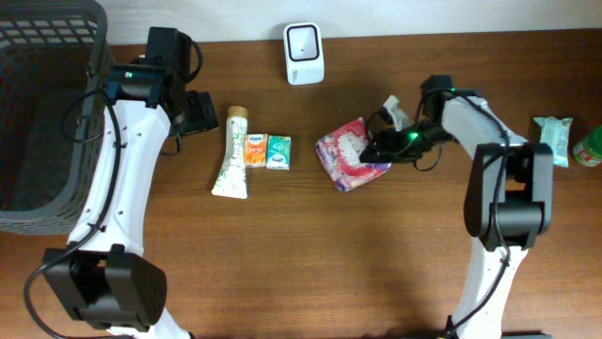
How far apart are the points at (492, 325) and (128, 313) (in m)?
0.515
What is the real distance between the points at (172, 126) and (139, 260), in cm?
26.5
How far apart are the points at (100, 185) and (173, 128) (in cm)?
21.1
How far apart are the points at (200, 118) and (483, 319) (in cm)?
53.6
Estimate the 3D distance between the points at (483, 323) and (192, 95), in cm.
57.5
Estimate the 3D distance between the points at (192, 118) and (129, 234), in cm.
29.7
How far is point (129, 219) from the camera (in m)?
0.449
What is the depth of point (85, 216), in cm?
44.6
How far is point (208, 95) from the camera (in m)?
0.735
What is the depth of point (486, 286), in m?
0.609
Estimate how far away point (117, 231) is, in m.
0.437
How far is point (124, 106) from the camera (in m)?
0.497
